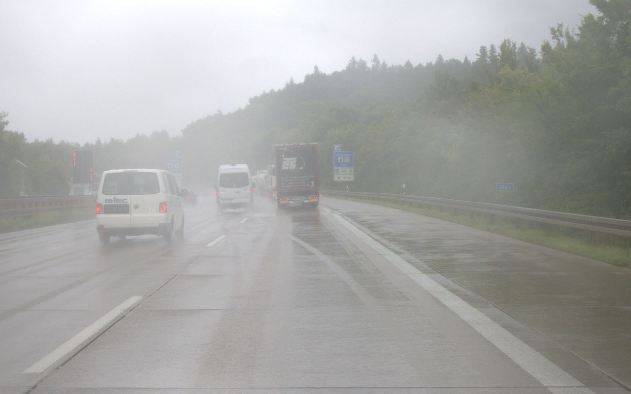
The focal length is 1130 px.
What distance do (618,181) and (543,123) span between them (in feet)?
39.9

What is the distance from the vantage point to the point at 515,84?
2512 inches

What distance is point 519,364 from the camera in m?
9.66

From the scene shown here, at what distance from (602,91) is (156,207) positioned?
18.3 m

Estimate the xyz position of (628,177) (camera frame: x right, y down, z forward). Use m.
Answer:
(9.97, -0.50, 35.68)

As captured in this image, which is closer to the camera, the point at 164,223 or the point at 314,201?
the point at 164,223

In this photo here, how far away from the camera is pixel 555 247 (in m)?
25.3

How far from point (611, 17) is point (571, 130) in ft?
17.5

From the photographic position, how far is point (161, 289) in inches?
1073

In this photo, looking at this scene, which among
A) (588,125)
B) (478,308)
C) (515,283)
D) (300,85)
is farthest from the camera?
(300,85)

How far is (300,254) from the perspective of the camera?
66945 mm

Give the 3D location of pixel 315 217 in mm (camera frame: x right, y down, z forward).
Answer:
(91, 1424, 67051)

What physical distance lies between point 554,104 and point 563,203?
19.7 feet

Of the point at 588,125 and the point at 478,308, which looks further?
the point at 588,125

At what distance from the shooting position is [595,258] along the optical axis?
21652 mm

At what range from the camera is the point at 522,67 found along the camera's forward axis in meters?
63.5

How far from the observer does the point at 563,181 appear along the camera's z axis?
44.4 meters

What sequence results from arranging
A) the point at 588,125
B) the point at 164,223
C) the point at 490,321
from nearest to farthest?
the point at 490,321 < the point at 164,223 < the point at 588,125

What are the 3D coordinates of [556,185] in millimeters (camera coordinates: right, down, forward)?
(9531, -288, 44213)

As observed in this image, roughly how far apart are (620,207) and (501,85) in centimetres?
3417

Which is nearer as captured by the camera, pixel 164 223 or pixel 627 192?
pixel 164 223

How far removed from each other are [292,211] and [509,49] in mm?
16334

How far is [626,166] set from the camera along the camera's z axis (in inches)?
1505
